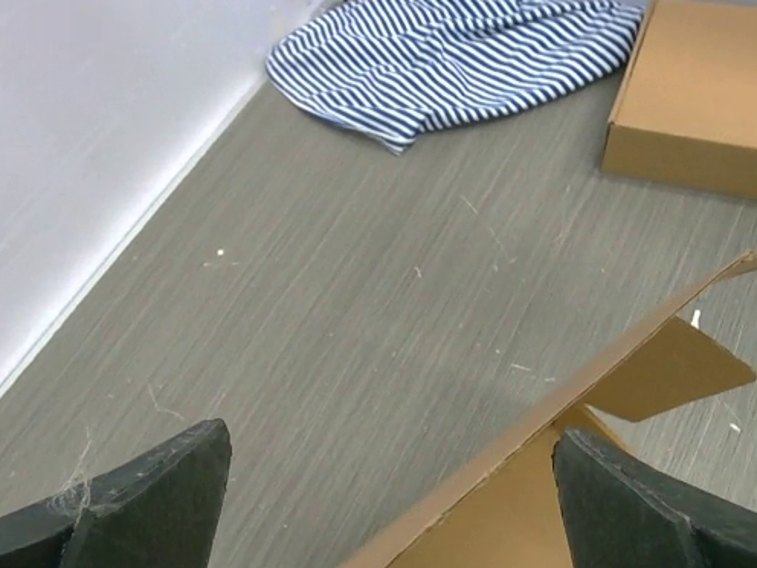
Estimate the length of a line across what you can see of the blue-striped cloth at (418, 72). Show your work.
Physical size ≈ 39.7 cm
Edges: (269, 72), (611, 72)
Apparent size = 611 - 269 = 342 px
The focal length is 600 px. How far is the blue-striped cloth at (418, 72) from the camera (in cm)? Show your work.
Depth = focal length × physical size / apparent size = 600 × 39.7 / 342 = 69.6 cm
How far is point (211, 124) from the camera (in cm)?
69.9
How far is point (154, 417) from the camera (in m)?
0.545
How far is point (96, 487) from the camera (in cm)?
10.0
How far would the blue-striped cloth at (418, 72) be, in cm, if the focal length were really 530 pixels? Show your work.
Depth = focal length × physical size / apparent size = 530 × 39.7 / 342 = 61.5 cm
